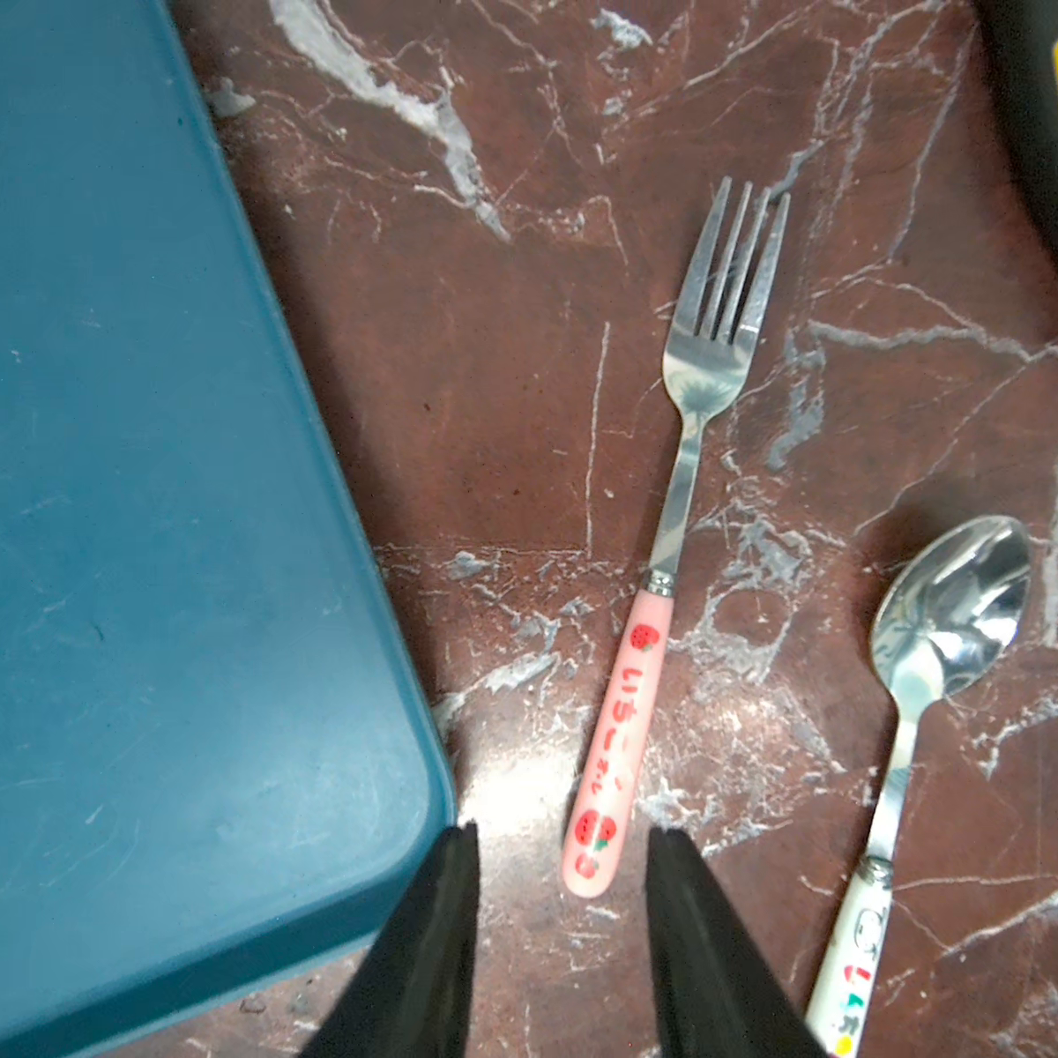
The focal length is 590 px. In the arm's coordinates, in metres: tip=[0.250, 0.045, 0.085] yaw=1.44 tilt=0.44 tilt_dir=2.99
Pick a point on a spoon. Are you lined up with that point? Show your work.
Spoon: pixel (945, 622)
Where the gripper would land: (560, 703)
Offset right in the picture ~ 0.101 m
Offset up in the picture ~ 0.025 m
Picture right, in the arm's axes = (cos(yaw), sin(yaw)) = (cos(1.44), sin(1.44)) = (0.130, 0.991)
Picture up, in the arm's axes = (-sin(yaw), cos(yaw)) = (-0.991, 0.130)
Move = offset right * picture right + offset up * picture up = 0.101 * (0.130, 0.991) + 0.025 * (-0.991, 0.130) = (-0.012, 0.103) m
New position = tip + move = (0.250, 0.045) + (-0.012, 0.103) = (0.238, 0.148) m
Distance to move = sqrt((-0.012)**2 + 0.103**2) = 0.104 m
Lined up (within 0.02 m)? 0.104 >= 0.02, so no
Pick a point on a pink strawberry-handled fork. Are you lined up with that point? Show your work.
Pink strawberry-handled fork: pixel (722, 299)
Where the gripper would land: (560, 703)
Offset right in the picture ~ 0.044 m
Offset up in the picture ~ 0.106 m
Picture right, in the arm's axes = (cos(yaw), sin(yaw)) = (cos(1.44), sin(1.44)) = (0.130, 0.991)
Picture up, in the arm's axes = (-sin(yaw), cos(yaw)) = (-0.991, 0.130)
Move = offset right * picture right + offset up * picture up = 0.044 * (0.130, 0.991) + 0.106 * (-0.991, 0.130) = (-0.099, 0.057) m
New position = tip + move = (0.250, 0.045) + (-0.099, 0.057) = (0.151, 0.102) m
Distance to move = sqrt((-0.099)**2 + 0.057**2) = 0.114 m
Lined up (within 0.02 m)? 0.114 >= 0.02, so no
